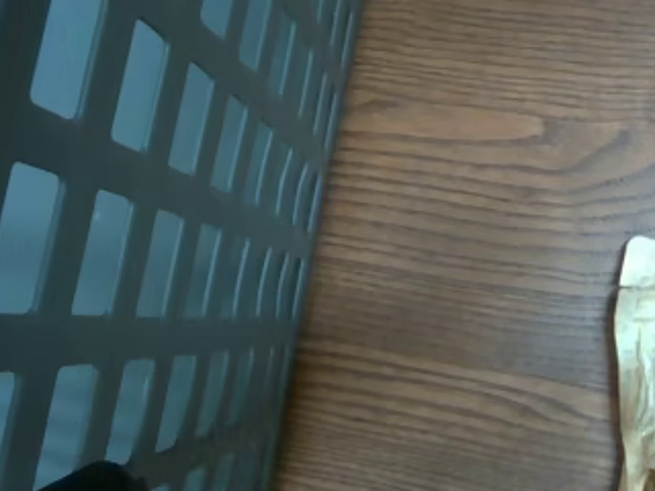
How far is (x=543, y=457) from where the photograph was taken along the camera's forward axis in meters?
0.29

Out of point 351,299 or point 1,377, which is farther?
point 351,299

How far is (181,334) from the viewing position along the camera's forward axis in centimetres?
18.8

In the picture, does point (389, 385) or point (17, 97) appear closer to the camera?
point (17, 97)

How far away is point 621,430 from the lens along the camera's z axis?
0.26 meters

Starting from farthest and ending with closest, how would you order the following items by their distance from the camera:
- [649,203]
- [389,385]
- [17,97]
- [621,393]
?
[389,385] → [649,203] → [621,393] → [17,97]

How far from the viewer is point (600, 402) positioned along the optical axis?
28.0 cm

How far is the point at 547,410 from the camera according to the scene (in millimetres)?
288

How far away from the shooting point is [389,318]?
31.8cm

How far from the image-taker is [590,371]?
283mm

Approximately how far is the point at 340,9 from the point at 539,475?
21.9 centimetres

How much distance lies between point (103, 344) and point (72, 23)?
65mm

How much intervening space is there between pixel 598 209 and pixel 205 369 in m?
0.19

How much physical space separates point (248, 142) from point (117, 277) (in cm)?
6.8

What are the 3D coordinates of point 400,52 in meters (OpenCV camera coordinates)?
(0.037, -0.096, 0.334)

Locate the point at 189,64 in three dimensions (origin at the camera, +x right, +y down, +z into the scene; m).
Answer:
(-0.031, -0.042, 0.164)

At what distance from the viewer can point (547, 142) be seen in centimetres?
30.3

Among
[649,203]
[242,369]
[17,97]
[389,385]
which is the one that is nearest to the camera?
[17,97]

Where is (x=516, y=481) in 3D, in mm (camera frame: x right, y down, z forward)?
(85, 108, 288)

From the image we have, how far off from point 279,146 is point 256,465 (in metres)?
0.13

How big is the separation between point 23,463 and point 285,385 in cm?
18.1

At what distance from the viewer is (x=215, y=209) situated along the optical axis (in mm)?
194
